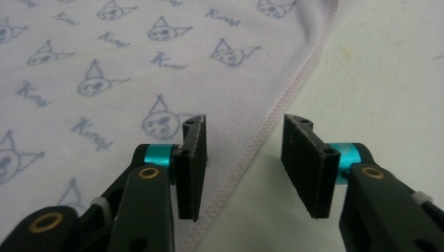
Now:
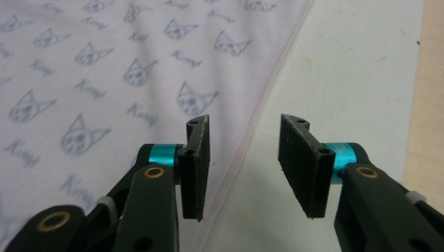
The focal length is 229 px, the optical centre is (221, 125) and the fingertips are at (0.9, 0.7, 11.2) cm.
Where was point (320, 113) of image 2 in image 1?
[358, 116]
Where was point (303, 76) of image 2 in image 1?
[339, 70]
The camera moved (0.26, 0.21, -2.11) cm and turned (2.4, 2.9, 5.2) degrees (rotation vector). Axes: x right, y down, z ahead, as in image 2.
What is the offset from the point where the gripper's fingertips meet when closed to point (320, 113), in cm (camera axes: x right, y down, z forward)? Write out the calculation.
Same point in image 1: (358, 116)
Lens distortion: small
With the camera's turn undone = (358, 116) rotated by (-2.4, -2.9, -5.2) degrees = (342, 114)
Disparity in x = 342 - 320 = 22 px
Pixels from centre = 342 - 221 = 121 px
Depth = (focal length * move right - pixels from centre * move ahead) / disparity = (229 * 0.26 - 121 * (-2.11)) / 22 = (59.54 - (-255.31)) / 22 = 314.85 / 22 = 14.3 cm
Right of the camera = (x - centre x) * depth / focal length = (320 - 221) * 14.3 / 229 = 6.2 cm
Down from the camera = (y - centre y) * depth / focal length = (113 - 125) * 14.3 / 229 = -0.7 cm
From the fingertips = (right, down, depth) - fingertips = (6.2, -0.7, 14.3) - (0.9, 0.7, 11.2) = (5.3, -1.4, 3.1) cm
Would closing now pinch that exact spot? no
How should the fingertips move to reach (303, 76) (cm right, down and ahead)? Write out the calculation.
Same point in image 1: (339, 70)
Lens distortion: small
With the camera's turn undone = (339, 70) rotated by (-2.4, -2.9, -5.2) degrees = (319, 72)
Disparity in x = 319 - 303 = 16 px
Pixels from centre = 319 - 221 = 98 px
Depth = (focal length * move right - pixels from centre * move ahead) / disparity = (229 * 0.26 - 98 * (-2.11)) / 16 = (59.54 - (-206.78)) / 16 = 266.32 / 16 = 16.6 cm
Right of the camera = (x - centre x) * depth / focal length = (303 - 221) * 16.6 / 229 = 5.9 cm
Down from the camera = (y - centre y) * depth / focal length = (76 - 125) * 16.6 / 229 = -3.6 cm
From the fingertips = (right, down, depth) - fingertips = (5.9, -3.6, 16.6) - (0.9, 0.7, 11.2) = (5.0, -4.3, 5.4) cm
Would closing now pinch that exact spot? no
